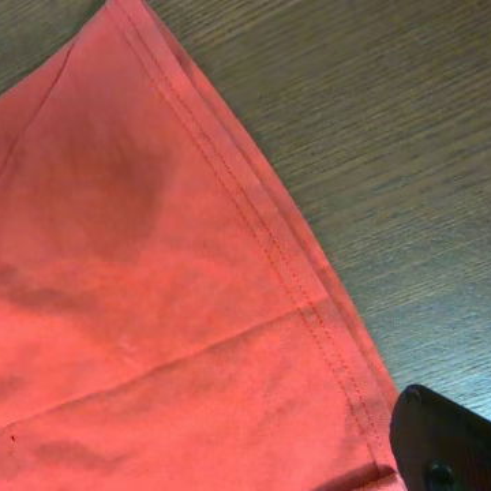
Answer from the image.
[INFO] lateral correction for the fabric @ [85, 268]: 5.0 cm left.
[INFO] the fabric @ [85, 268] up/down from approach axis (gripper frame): 2.7 cm down.
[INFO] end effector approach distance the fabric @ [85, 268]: 11.5 cm.
